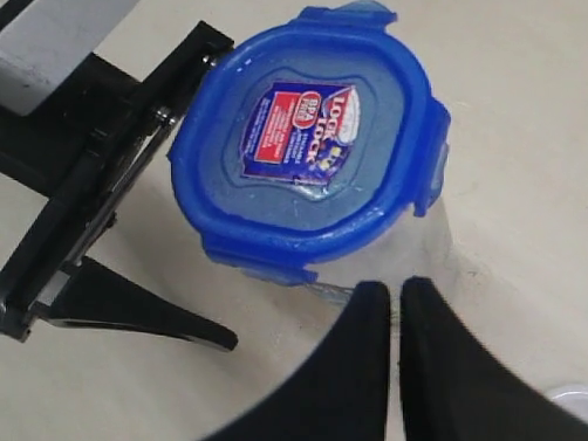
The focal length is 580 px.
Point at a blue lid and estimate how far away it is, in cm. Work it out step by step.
Pixel: (310, 139)
Edge pixels: (185, 214), (426, 77)
Size in the image = √((426 − 185)² + (214 − 77)²) = 277 px
Real size ≈ 7.6 cm
Distance = focal length × real size / size in the image = 580 × 7.6 / 277 = 15.9 cm
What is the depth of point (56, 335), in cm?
35.3
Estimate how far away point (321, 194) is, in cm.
15.0
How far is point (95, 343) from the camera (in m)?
0.345
